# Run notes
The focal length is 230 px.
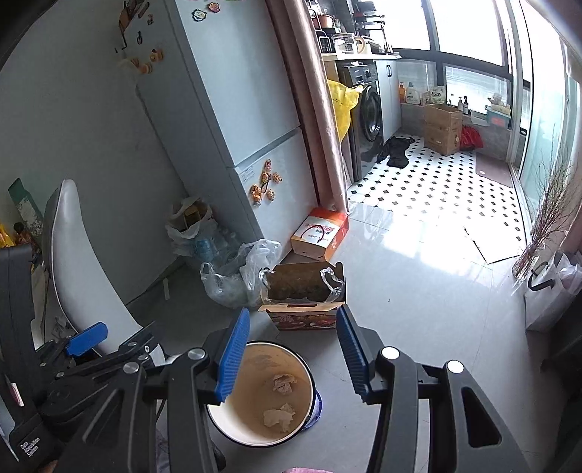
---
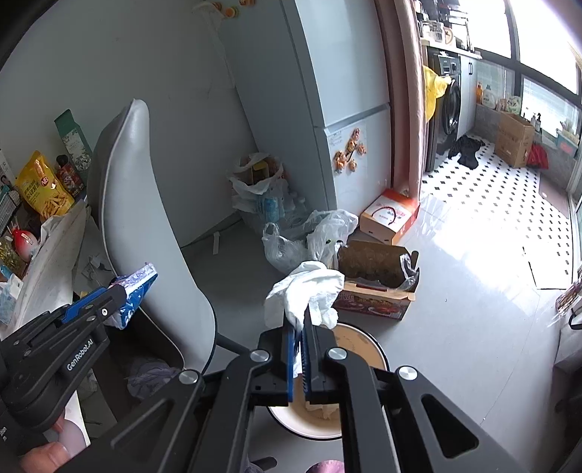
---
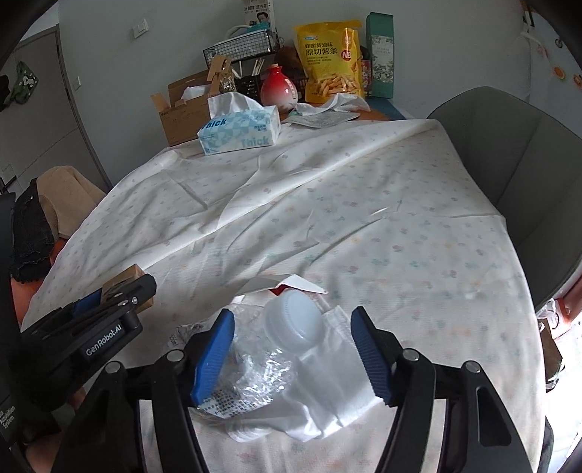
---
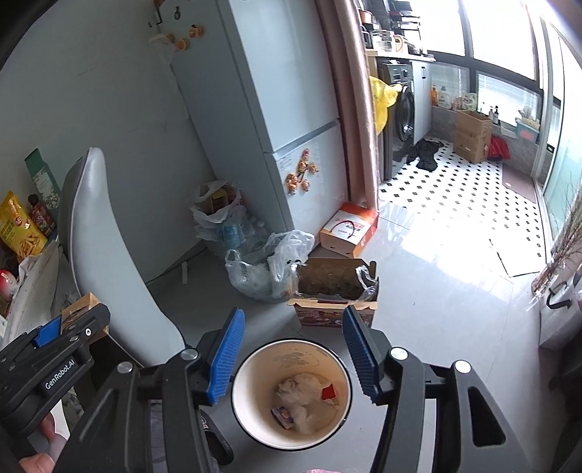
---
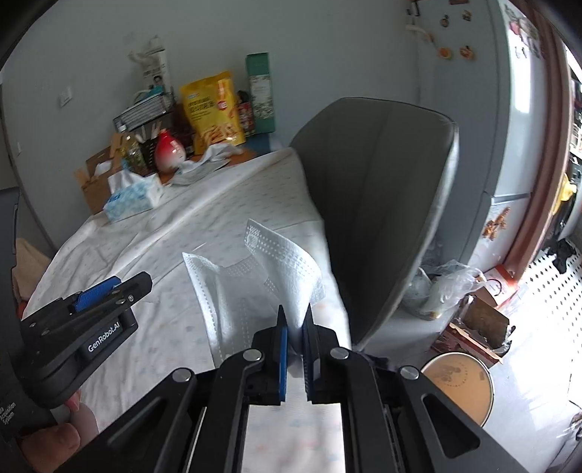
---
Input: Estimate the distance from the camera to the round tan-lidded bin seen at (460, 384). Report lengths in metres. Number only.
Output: 0.415
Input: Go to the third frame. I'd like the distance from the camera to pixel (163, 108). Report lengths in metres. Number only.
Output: 0.497
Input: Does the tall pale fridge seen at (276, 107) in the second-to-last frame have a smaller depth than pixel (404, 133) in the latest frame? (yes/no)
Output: No
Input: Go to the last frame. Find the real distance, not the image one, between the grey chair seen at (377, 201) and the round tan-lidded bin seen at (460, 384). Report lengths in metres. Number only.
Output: 0.575
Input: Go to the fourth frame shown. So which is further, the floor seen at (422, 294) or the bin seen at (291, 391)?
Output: floor
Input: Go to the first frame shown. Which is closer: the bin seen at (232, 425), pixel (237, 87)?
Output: bin seen at (232, 425)
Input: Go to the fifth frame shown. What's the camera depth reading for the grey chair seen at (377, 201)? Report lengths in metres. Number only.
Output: 0.439
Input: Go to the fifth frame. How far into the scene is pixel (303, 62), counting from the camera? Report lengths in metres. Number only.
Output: 0.782
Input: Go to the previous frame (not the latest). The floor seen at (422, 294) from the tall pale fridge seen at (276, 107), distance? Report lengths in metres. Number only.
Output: 0.946
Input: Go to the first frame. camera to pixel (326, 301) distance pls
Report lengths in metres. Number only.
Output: 0.699
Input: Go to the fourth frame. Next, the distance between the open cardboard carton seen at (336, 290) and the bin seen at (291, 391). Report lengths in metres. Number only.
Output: 0.368
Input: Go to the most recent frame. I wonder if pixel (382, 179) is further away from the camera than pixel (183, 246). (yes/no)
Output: Yes
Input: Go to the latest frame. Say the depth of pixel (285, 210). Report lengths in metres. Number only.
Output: 0.375
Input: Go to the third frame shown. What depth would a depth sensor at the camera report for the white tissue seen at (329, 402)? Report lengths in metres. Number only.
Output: 0.102
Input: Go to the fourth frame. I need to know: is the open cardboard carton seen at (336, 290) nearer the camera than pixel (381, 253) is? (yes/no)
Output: Yes
